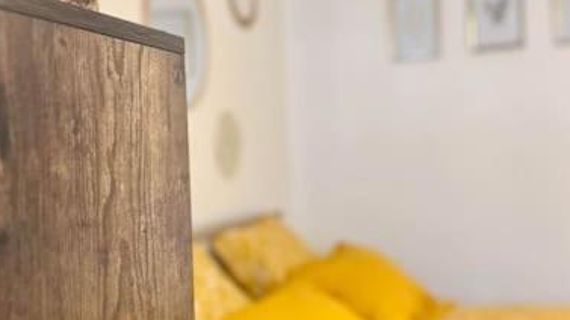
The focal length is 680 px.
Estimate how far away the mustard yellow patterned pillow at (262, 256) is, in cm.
231.4
